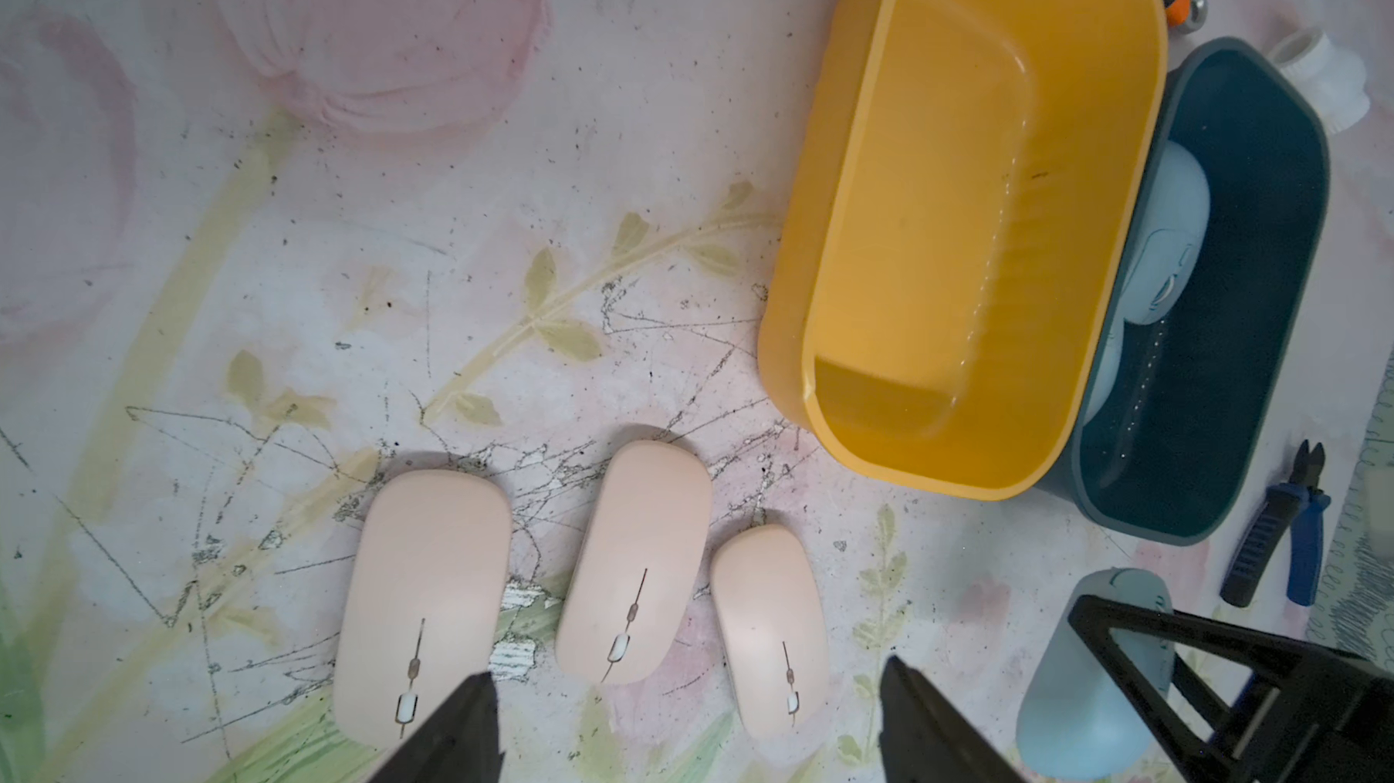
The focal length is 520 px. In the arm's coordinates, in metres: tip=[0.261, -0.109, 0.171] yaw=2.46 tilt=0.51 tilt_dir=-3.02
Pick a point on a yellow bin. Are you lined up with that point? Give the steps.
Yellow bin: at (993, 69)
Spot straight below the gripper: (570, 489)
Gap right in the picture ≈ 0.233 m
Gap up in the picture ≈ 0.205 m
Picture right, in the arm's axes = (cos(yaw), sin(yaw)) = (cos(2.46), sin(2.46)) = (-0.777, 0.630)
Picture up, in the arm's axes = (-sin(yaw), cos(yaw)) = (-0.630, -0.777)
Move = gap right × picture right + gap up × picture up = 0.233 × (-0.777, 0.630) + 0.205 × (-0.630, -0.777) = (-0.310, -0.012) m
Target = tip + move = (0.261, -0.109) + (-0.310, -0.012) = (-0.049, -0.121) m
Length of the move = √((-0.310)² + (-0.012)²) = 0.310 m
Lined up (within 0.02 m)? 0.310 ≥ 0.02, so no
